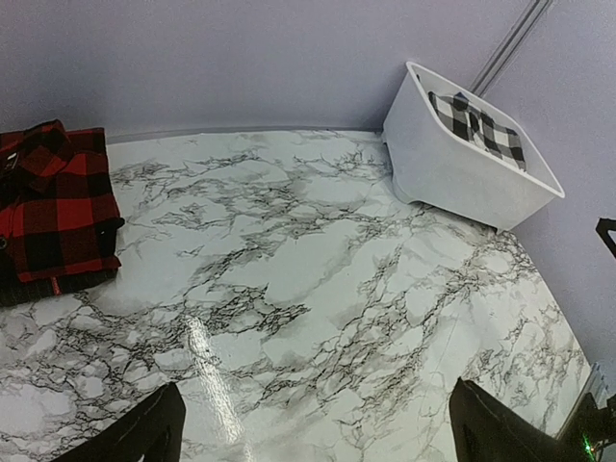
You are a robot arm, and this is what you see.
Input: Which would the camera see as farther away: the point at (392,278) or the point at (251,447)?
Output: The point at (392,278)
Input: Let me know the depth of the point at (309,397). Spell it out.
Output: Thirty-one centimetres
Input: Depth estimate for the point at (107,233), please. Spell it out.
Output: Twenty-eight centimetres
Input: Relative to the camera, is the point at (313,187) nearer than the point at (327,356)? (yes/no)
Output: No
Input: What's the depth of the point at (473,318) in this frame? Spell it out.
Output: Forty-six centimetres
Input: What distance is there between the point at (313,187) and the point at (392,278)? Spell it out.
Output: Eighteen centimetres
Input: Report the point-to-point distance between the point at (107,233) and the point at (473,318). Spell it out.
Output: Fifty-one centimetres
